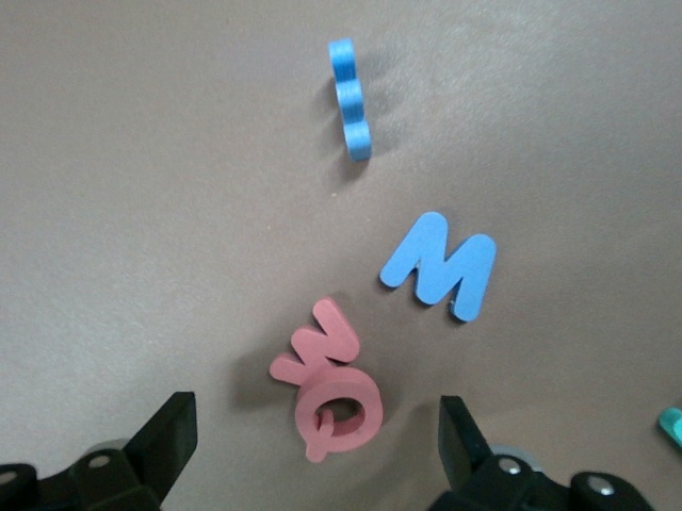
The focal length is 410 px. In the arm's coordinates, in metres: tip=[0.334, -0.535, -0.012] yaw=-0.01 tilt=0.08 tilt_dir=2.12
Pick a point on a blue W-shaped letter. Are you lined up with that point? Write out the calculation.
Blue W-shaped letter: pixel (465, 270)
Where the gripper would land: (318, 416)
Offset right in the image ≈ 0.056 m
Offset up in the image ≈ 0.057 m
Image right, in the arm's axes = (cos(yaw), sin(yaw)) = (cos(-0.01), sin(-0.01)) = (1.000, -0.010)
Image up, in the arm's axes = (-sin(yaw), cos(yaw)) = (0.010, 1.000)
Move = offset right × image right + offset up × image up = 0.056 × (1.000, -0.010) + 0.057 × (0.010, 1.000) = (0.057, 0.056) m
Goal = tip + move = (0.334, -0.535) + (0.057, 0.056) = (0.391, -0.479) m
Distance to move = √(0.057² + 0.056²) = 0.080 m
Lined up (within 0.02 m)? 0.080 ≥ 0.02, so no
